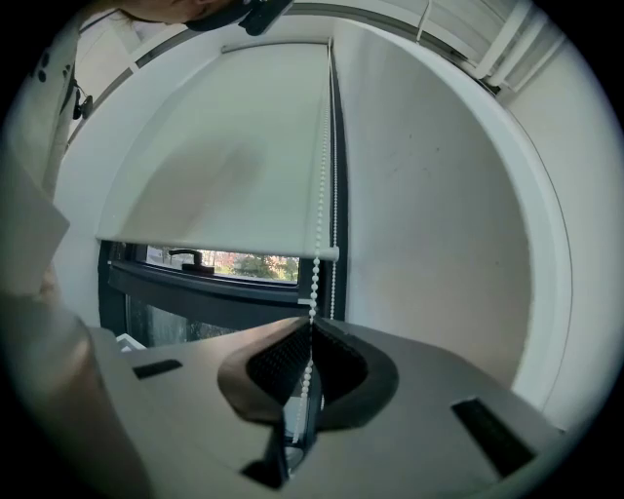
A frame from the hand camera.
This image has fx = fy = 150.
how much deeper in the frame is the point at (178, 263) than the point at (341, 272)
Reply in plain English.
11.6 centimetres farther.
how much deeper in the frame is the point at (252, 292) than the point at (426, 293)
Reply in plain English.
19.3 centimetres farther.
In terms of depth, which comes first from the camera: the point at (334, 232) or the point at (382, 219)? Reply in plain English.
The point at (382, 219), I think.
Along the viewing direction, how far away is the point at (253, 286)? Reply in plain English.
Looks like 28.9 centimetres.
Give an estimate of the distance between the point at (382, 219) and the point at (178, 263). Reply in plain English.
Roughly 53.1 centimetres.
